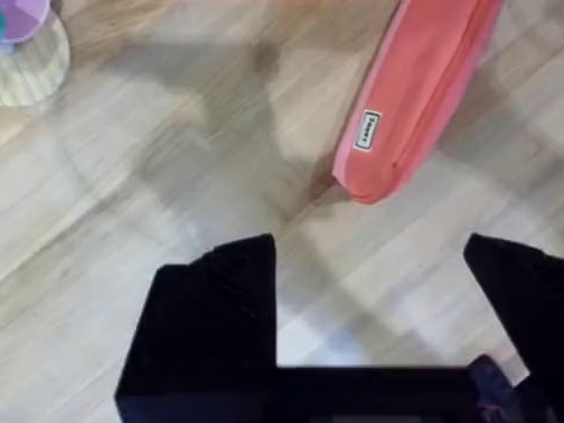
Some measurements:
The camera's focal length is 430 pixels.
How far apart, point to point, are the spot at pixel (x=289, y=329) and the spot at pixel (x=232, y=99) (metres)? Digits only.
=> 0.253
Camera-to-spot at pixel (x=232, y=99) range (metres)? Digits only.
=> 0.412
is the spot at pixel (x=340, y=129) closer than 0.96 m to the camera
Answer yes or no.
=> Yes.
